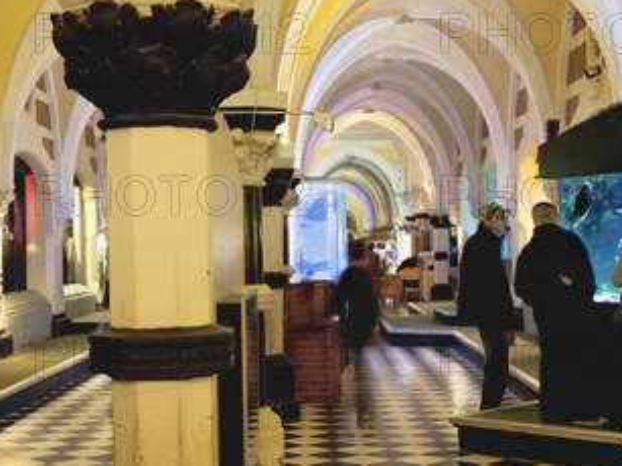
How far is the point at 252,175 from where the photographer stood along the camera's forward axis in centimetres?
790

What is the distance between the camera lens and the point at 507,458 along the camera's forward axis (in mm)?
7676

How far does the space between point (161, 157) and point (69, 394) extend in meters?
8.81

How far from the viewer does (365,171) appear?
1788 inches

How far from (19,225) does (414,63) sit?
10720 millimetres

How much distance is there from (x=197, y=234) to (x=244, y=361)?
7.21ft

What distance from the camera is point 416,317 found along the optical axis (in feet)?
71.1

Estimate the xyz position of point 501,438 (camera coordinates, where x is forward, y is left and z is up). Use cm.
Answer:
(774, -137, -149)

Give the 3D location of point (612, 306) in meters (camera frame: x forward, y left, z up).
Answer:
(8.86, -2.46, -0.61)

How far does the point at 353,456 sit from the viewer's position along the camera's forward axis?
25.6 feet

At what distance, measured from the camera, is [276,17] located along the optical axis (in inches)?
310

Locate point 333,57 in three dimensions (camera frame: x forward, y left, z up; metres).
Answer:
(19.37, -0.39, 3.18)

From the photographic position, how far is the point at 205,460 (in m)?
3.47

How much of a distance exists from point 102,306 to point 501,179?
886 cm

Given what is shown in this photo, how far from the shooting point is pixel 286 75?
10837mm

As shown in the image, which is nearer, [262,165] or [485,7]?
[262,165]

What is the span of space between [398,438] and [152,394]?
5398 mm

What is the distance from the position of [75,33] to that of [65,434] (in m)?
6.26

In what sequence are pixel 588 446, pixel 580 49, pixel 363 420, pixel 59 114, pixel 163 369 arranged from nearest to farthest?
1. pixel 163 369
2. pixel 588 446
3. pixel 363 420
4. pixel 580 49
5. pixel 59 114

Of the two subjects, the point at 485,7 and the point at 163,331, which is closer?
the point at 163,331

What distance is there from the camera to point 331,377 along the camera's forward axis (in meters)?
10.5

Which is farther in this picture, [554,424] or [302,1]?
[302,1]

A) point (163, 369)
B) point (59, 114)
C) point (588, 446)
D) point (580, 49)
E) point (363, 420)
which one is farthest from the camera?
point (59, 114)
